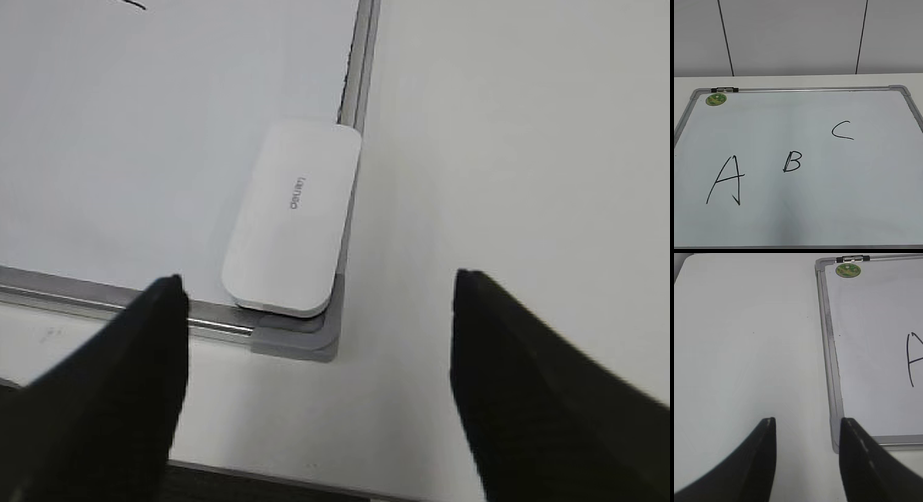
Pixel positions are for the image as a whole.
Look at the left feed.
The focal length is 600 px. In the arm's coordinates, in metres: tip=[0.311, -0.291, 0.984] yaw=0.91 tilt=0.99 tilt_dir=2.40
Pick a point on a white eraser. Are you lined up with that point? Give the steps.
White eraser: pixel (294, 217)
Going straight down, the gripper lands at: (261, 465)
Offset right in the picture: about 0.013 m
Offset up in the picture: about 0.125 m
Picture right, in the arm's axes = (cos(yaw), sin(yaw)) = (cos(0.91), sin(0.91)) = (0.614, 0.790)
Picture up, in the arm's axes = (-sin(yaw), cos(yaw)) = (-0.790, 0.614)
Move = offset right * picture right + offset up * picture up = 0.013 * (0.614, 0.790) + 0.125 * (-0.790, 0.614) = (-0.091, 0.087) m
Target = tip + move = (0.311, -0.291) + (-0.091, 0.087) = (0.220, -0.204) m
Distance to move = sqrt((-0.091)^2 + 0.087^2) = 0.126 m
Lined up (within 0.02 m)? 0.126 >= 0.02, so no
